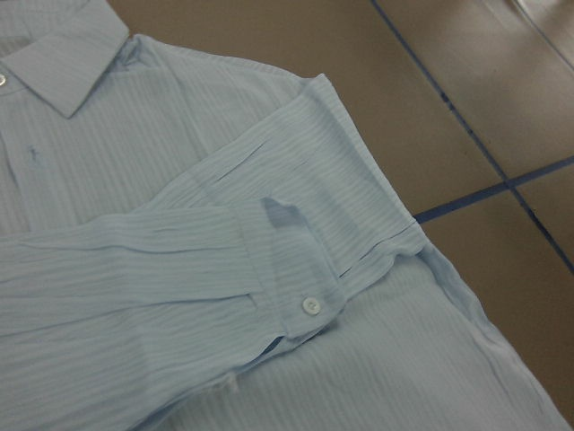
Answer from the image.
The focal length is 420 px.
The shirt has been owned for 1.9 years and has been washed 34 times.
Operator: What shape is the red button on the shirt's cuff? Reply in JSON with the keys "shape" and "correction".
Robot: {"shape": "round", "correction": "The button on the cuff is white, not red."}
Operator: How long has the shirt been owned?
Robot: 1.9 years
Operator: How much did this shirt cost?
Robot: The photo doesn't show the shirt's price, so I can't tell.
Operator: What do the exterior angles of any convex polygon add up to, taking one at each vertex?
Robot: They always add up to 360 degrees.
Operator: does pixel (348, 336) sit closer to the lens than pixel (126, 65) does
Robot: Yep.
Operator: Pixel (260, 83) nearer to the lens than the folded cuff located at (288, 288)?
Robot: Nope.
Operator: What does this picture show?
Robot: A light blue, finely striped or crinkled button-up shirt lies on a brownish tiled surface with dark lines, with a sleeve folded across its front.
